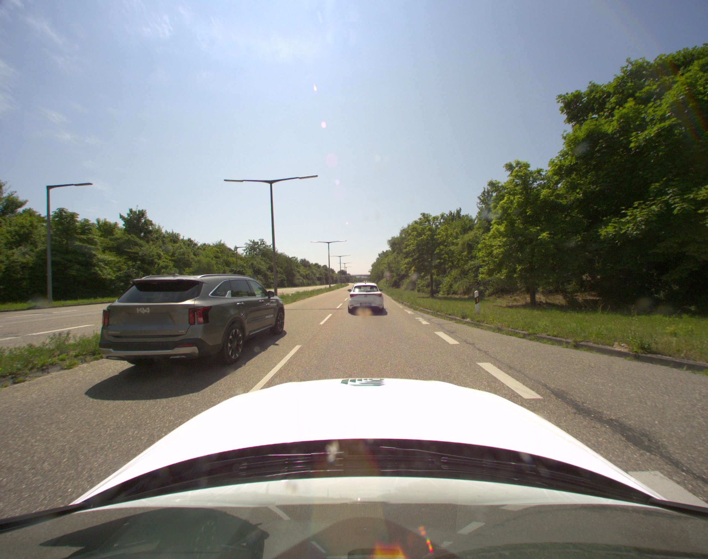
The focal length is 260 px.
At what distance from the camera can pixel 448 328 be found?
8.33 metres

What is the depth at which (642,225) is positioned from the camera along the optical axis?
952 cm

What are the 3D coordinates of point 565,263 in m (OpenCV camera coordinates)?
(9.74, -0.68, 12.47)

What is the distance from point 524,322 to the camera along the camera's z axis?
7106 mm

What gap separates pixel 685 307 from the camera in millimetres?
10955

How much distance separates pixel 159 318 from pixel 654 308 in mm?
17315

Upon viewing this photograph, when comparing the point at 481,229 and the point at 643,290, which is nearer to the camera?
the point at 643,290

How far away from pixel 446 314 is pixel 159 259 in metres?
43.4

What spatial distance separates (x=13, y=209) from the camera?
86.5 feet

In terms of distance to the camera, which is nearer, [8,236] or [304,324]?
[304,324]

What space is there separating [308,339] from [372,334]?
5.86 ft

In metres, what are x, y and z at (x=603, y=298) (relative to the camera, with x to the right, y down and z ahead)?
(12.51, 1.04, 13.55)

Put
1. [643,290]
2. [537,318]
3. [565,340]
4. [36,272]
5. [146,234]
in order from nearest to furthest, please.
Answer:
[565,340], [537,318], [643,290], [36,272], [146,234]

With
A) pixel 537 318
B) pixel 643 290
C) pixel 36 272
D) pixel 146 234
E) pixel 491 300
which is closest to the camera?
pixel 537 318

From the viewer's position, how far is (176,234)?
47.8 m

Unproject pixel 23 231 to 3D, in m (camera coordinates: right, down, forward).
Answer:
(-30.33, -4.14, 23.92)

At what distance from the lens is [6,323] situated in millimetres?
11383

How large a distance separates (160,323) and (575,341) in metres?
7.77

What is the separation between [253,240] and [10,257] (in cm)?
5833

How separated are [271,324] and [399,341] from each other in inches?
136

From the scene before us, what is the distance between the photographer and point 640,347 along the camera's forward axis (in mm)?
4902

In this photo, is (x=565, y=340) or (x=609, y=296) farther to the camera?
(x=609, y=296)

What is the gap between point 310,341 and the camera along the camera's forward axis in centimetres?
690
